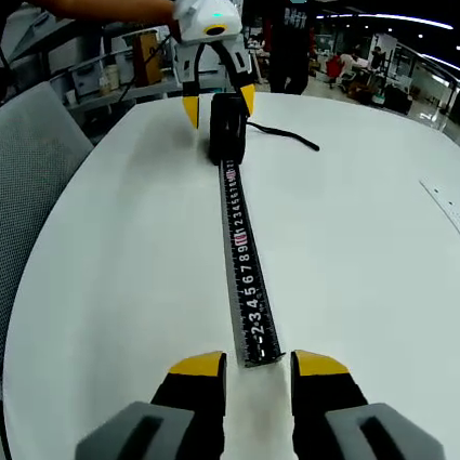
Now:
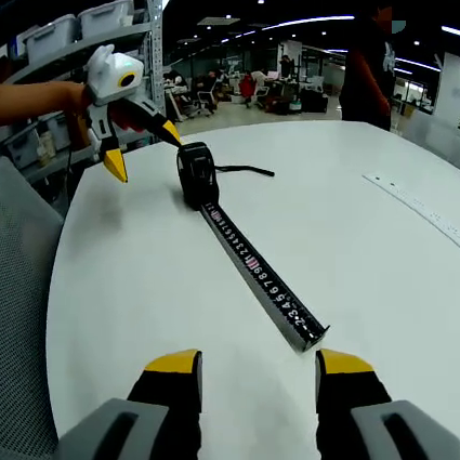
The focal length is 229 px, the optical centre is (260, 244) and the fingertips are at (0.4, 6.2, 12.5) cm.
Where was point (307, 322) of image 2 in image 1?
[265, 335]
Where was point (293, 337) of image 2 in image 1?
[241, 347]
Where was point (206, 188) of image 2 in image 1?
[231, 143]
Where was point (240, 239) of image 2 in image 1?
[241, 207]
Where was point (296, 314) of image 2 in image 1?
[257, 319]
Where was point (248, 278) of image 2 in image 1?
[228, 255]
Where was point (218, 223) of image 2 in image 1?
[228, 183]
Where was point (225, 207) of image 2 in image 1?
[246, 169]
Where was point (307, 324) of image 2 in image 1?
[265, 337]
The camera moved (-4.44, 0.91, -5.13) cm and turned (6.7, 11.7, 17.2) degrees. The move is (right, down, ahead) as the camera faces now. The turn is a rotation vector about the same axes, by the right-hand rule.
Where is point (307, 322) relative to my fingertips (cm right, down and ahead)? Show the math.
Match in image 1: (265, 335)
Lens distortion: small
Corrected for the turn = (265, 335) rotated by (-6.7, -11.7, -17.2) degrees = (250, 369)
Shift in x = 250 - 307 = -57 px
Pixels from centre = 250 - 260 = -10 px
Depth = (focal length * move right - pixels from centre * move ahead) / shift = (229 * (-4.44) - (-10) * (-5.13)) / (-57) = (-1016.76 - 51.3) / (-57) = -1068.06 / (-57) = 18.7 cm
Right of the camera ≈ 4.1 cm
Down from the camera ≈ 6.8 cm
Offset = (right, down, depth) - fingertips = (4.1, 6.8, 18.7) - (0.4, 6.2, 12.5) = (3.7, 0.6, 6.2) cm
Between the fingers? no
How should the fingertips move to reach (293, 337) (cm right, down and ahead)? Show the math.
Match in image 1: (241, 347)
Lens distortion: small
Corrected for the turn = (241, 347) rotated by (-6.7, -11.7, -17.2) degrees = (229, 392)
Shift in x = 229 - 293 = -64 px
Pixels from centre = 229 - 260 = -31 px
Depth = (focal length * move right - pixels from centre * move ahead) / shift = (229 * (-4.44) - (-31) * (-5.13)) / (-64) = (-1016.76 - 159.03) / (-64) = -1175.79 / (-64) = 18.4 cm
Right of the camera ≈ 2.9 cm
Down from the camera ≈ 7.9 cm
Offset = (right, down, depth) - fingertips = (2.9, 7.9, 18.4) - (0.4, 6.2, 12.5) = (2.5, 1.7, 5.9) cm
Between the fingers? no
